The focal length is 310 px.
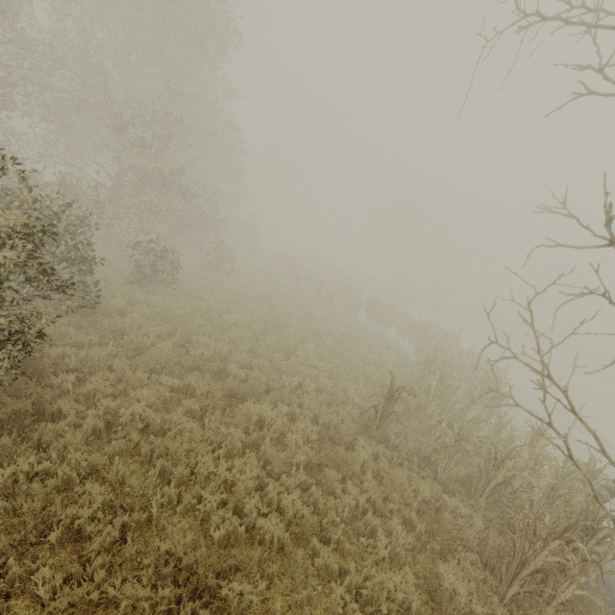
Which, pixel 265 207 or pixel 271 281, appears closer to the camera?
pixel 271 281

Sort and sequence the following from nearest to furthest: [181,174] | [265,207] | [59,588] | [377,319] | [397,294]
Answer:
[59,588], [181,174], [377,319], [397,294], [265,207]

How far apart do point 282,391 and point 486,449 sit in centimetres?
565

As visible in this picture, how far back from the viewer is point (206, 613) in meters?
3.61

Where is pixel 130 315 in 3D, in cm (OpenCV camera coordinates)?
(-600, 28, 1040)

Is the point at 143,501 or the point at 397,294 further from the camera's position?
the point at 397,294

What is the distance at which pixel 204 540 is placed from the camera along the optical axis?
15.1ft

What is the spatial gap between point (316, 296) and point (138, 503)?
61.2 feet

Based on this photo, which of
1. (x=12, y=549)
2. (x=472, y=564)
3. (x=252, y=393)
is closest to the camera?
(x=12, y=549)

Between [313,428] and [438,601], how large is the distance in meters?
3.46

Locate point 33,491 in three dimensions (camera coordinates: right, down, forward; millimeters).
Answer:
(-3508, 2353, 3932)

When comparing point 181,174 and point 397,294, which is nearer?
point 181,174

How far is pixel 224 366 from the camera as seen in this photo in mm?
9266

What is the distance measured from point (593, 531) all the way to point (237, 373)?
808 centimetres

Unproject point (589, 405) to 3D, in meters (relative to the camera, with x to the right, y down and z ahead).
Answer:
(17.35, 6.06, 18.92)

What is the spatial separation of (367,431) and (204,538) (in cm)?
445

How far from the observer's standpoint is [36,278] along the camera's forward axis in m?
5.44

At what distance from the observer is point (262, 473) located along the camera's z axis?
5.70m

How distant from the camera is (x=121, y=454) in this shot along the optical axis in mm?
5590

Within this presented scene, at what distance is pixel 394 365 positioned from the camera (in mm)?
14055
